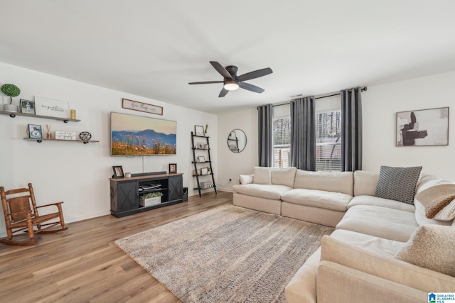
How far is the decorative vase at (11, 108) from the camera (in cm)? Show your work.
Opposite edges: (3, 107), (17, 108)
True size ≈ 20.1 cm
Size in the image = √((17 − 3)² + (108 − 107)²) = 14 px
Focal length ≈ 180 px
Distance = focal length × true size / size in the image = 180 × 20.1 / 14 = 258.4 cm
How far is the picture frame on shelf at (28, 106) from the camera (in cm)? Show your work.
Opposite edges: (19, 106), (34, 106)
True size ≈ 22.7 cm
Size in the image = 34 − 19 = 15 px
Distance = focal length × true size / size in the image = 180 × 22.7 / 15 = 272.4 cm
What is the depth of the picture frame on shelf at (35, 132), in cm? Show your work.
Opposite edges: (34, 124), (34, 138)
True size ≈ 21.7 cm
Size in the image = 138 − 124 = 14 px
Distance = focal length × true size / size in the image = 180 × 21.7 / 14 = 279.0 cm
